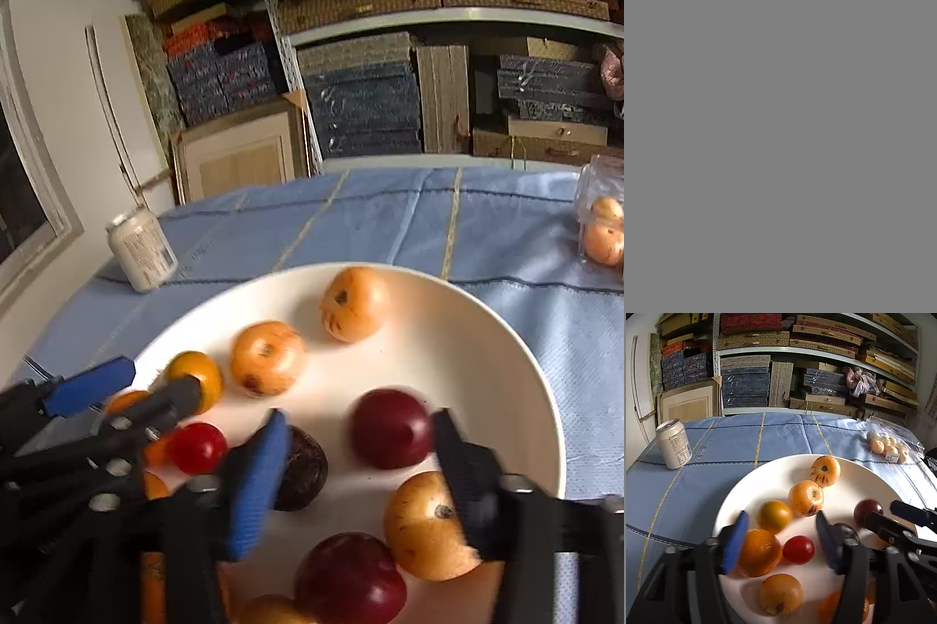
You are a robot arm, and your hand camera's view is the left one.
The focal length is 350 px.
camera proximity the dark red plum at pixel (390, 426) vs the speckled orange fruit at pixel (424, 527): the speckled orange fruit
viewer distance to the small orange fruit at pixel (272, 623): 9 cm
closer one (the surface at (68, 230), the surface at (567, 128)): the surface at (567, 128)
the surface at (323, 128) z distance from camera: 116 cm
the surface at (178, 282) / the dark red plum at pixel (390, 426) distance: 31 cm
